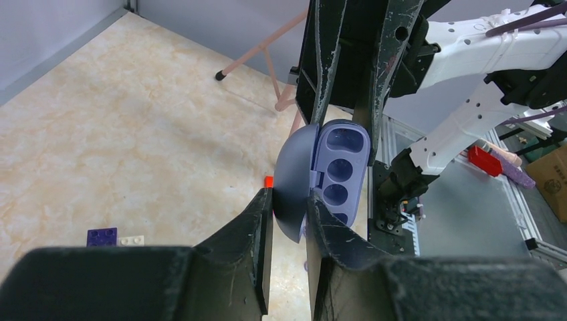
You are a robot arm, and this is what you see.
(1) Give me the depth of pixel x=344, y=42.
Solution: approx. 7.9 in
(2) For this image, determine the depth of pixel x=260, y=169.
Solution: approx. 23.9 in
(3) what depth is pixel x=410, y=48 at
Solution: approx. 11.4 in
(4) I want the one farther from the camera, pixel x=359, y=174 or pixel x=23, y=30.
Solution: pixel x=23, y=30
